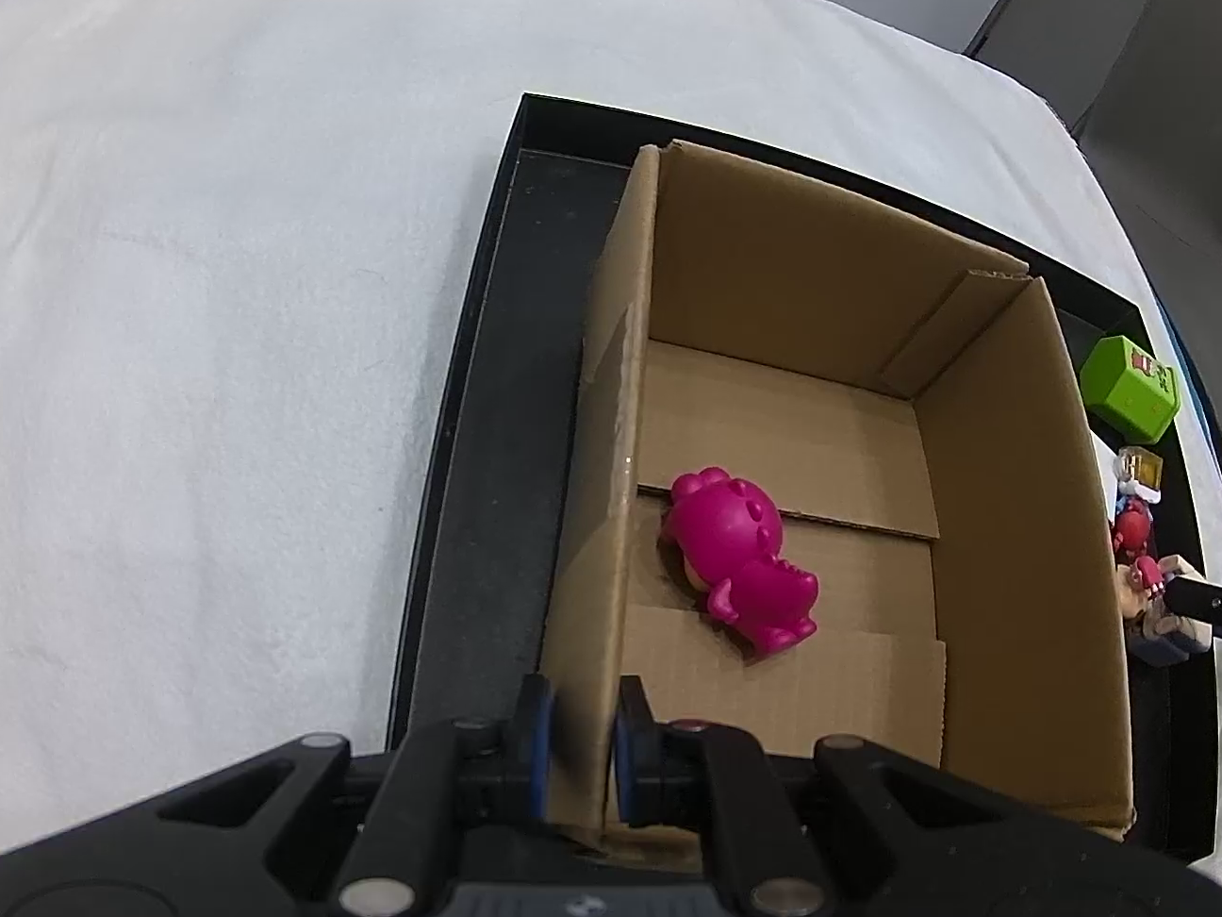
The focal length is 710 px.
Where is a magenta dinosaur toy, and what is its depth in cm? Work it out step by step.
Pixel: (724, 528)
Edge pixels: (690, 473), (793, 645)
Span in the image = √((793 - 690)² + (645 - 473)²) = 200 px
True span ≈ 6.0 cm
Depth = focal length · true span / span in the image = 710 · 6.0 / 200 = 21.3 cm
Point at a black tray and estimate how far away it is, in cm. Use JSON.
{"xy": [494, 494], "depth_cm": 23.6}
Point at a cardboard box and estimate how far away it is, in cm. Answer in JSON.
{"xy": [782, 328], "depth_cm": 24.8}
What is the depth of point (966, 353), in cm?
23.6
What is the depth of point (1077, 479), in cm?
17.4
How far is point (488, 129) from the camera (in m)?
0.309
